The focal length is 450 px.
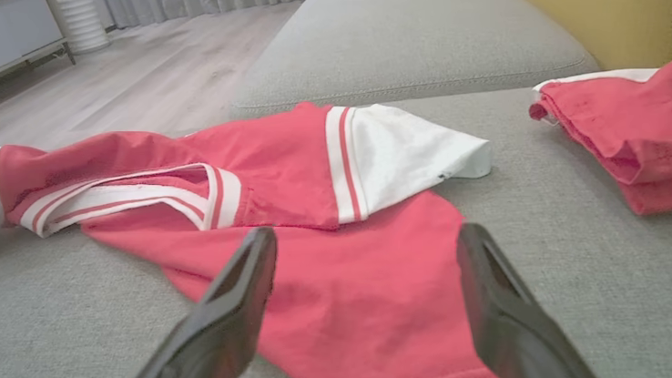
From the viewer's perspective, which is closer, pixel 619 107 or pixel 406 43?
pixel 619 107

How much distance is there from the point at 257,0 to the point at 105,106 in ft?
6.758

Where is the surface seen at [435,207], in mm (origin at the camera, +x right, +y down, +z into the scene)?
(58, 11, 255)

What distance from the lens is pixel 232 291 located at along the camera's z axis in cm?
8.7

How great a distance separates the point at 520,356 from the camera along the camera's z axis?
0.071 meters

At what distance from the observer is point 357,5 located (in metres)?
0.948

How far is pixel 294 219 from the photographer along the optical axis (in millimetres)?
256

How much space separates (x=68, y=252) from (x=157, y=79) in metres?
2.090

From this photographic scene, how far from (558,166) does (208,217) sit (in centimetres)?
22.4

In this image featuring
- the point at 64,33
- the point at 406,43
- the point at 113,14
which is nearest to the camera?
the point at 406,43

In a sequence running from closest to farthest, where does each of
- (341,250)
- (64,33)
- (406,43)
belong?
1. (341,250)
2. (406,43)
3. (64,33)

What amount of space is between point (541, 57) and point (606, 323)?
49.9cm

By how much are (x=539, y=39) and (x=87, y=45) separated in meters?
3.260

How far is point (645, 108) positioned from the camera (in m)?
0.254

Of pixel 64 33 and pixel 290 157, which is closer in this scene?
pixel 290 157

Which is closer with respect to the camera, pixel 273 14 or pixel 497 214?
pixel 497 214

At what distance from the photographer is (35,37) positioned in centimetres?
259.4

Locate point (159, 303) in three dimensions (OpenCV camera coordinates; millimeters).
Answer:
(-95, 62, 244)

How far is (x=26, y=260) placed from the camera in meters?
0.302

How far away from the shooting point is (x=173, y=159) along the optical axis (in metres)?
0.339

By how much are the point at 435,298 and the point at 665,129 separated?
0.164 metres

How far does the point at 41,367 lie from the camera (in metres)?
0.225

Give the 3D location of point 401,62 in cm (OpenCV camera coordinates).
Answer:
(9.3, -17.9, 63.4)
